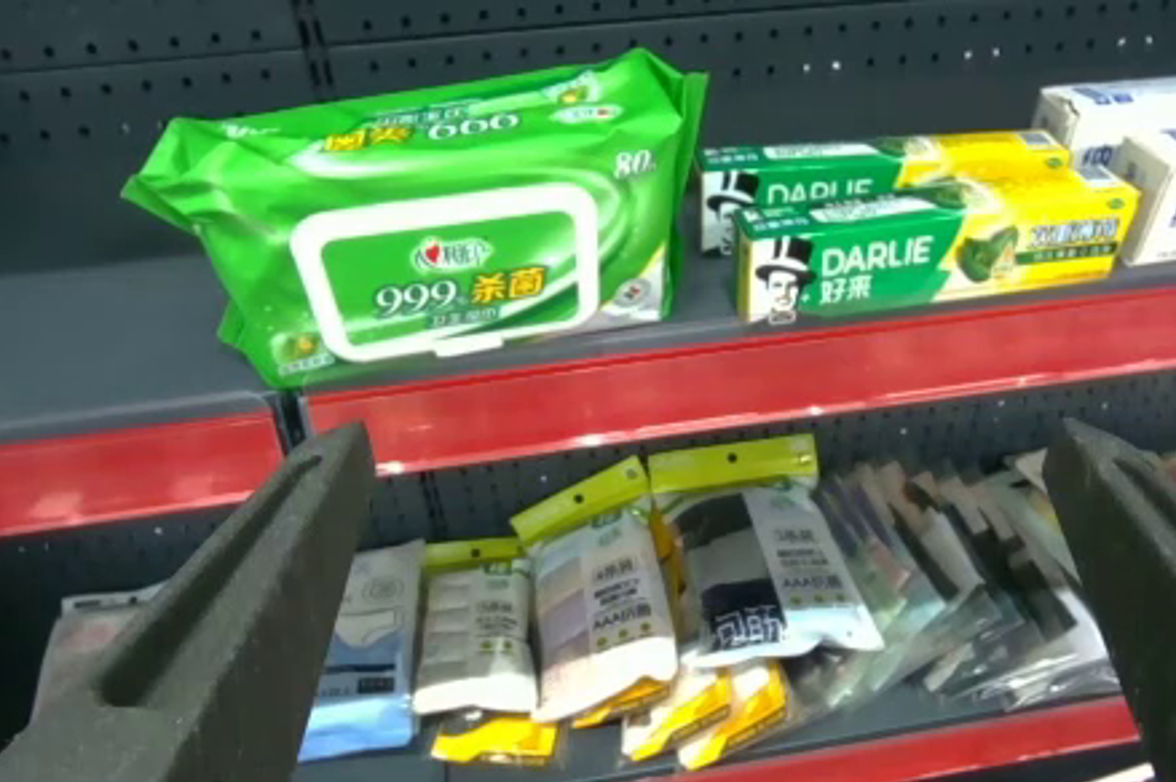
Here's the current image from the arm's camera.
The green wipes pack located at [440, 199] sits 33.9 centimetres from the camera.
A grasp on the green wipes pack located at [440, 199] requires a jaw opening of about 11.0 centimetres.
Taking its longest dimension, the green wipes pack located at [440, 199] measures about 19.0 centimetres.
